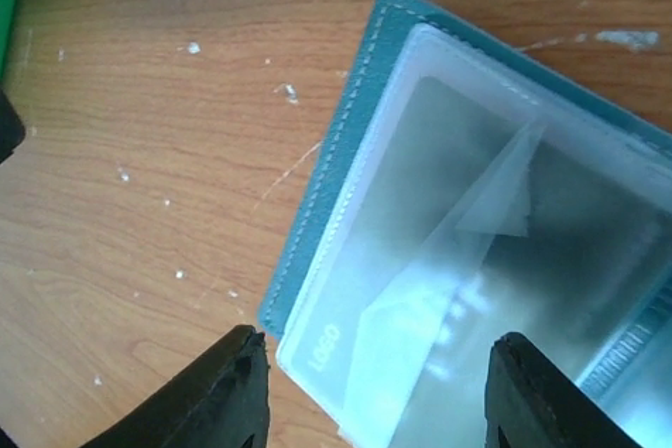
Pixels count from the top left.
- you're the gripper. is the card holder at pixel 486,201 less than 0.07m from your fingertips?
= Yep.
